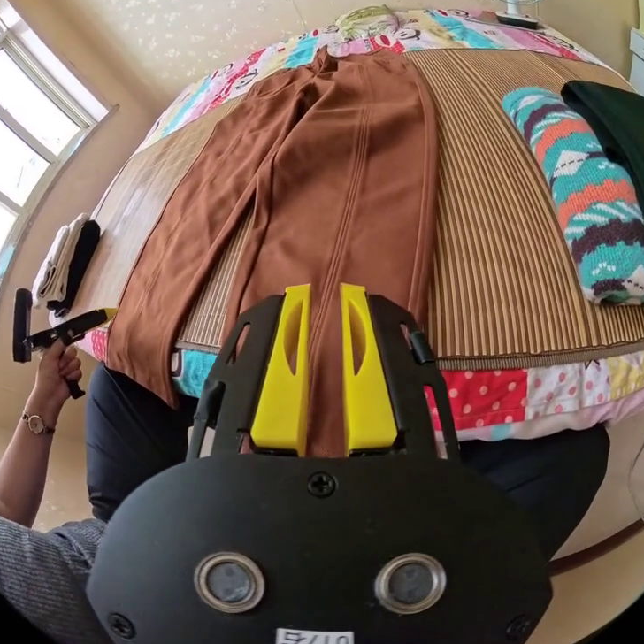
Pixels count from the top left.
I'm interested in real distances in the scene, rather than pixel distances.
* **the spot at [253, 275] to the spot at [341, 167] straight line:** 0.200 m
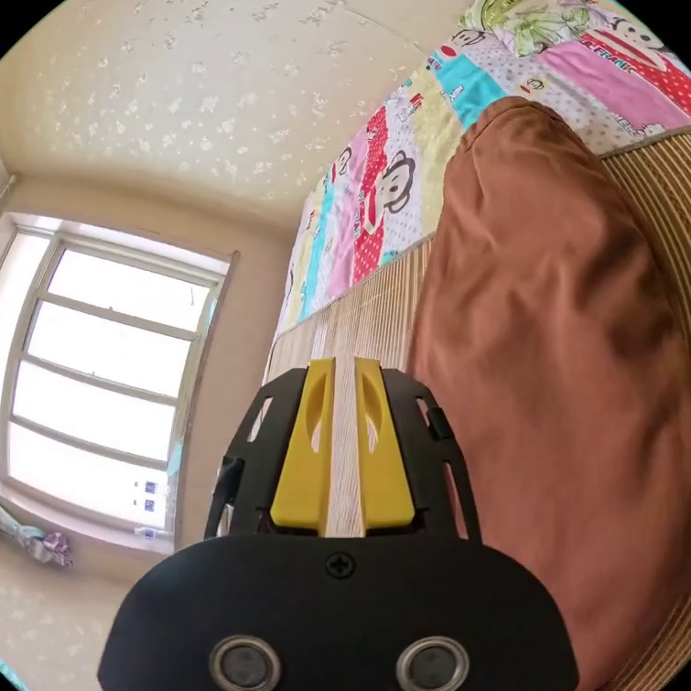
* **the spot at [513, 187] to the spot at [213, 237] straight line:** 1.583 m
